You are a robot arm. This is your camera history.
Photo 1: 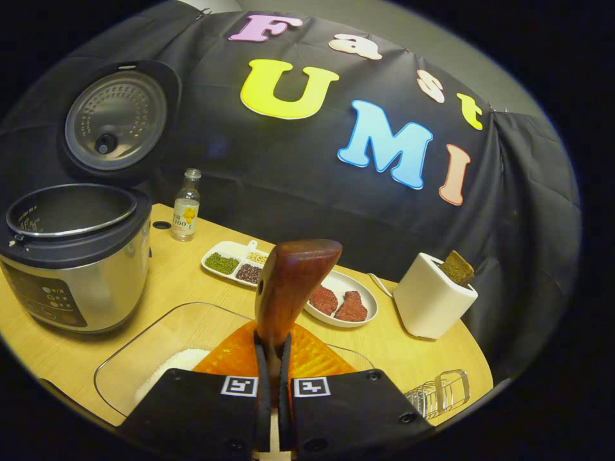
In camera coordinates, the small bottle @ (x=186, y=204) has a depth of 40.5 cm.
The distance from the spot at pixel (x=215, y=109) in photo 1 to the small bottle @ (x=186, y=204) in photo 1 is 44.7 cm.
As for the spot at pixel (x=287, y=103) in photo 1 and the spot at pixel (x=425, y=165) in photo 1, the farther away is the spot at pixel (x=425, y=165) in photo 1.
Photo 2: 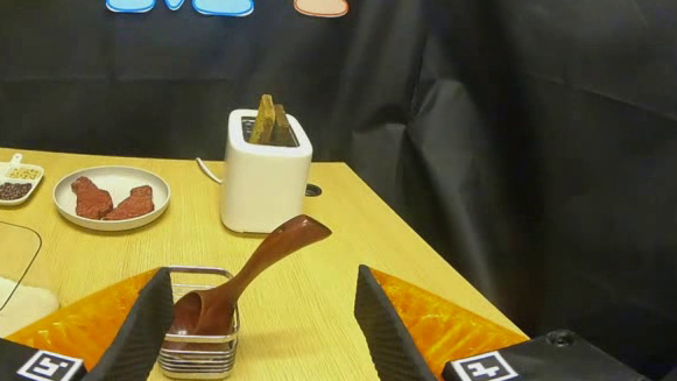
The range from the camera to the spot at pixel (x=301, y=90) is 96.5 cm.
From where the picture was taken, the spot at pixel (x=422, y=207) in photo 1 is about 75.2 cm away.
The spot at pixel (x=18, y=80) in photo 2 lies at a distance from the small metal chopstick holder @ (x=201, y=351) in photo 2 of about 81.4 cm.
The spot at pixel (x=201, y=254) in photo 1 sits 42.7 cm from the camera.
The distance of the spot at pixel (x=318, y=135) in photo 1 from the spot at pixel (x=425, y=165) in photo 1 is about 45.5 cm.
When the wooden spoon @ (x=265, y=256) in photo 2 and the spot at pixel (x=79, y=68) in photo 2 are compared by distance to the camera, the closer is the wooden spoon @ (x=265, y=256) in photo 2.
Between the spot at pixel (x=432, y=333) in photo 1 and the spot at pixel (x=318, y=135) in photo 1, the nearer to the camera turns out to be the spot at pixel (x=432, y=333) in photo 1.
